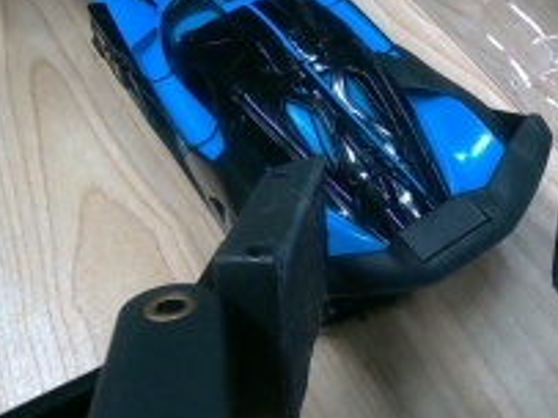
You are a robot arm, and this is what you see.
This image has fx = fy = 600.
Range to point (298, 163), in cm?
9.9 cm.

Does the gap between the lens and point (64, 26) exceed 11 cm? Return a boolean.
True

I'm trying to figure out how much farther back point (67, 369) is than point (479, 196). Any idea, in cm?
4.7 cm.

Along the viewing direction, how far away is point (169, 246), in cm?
15.9 cm.

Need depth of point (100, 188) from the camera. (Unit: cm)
17.2 cm.

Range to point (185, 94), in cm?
15.1 cm.

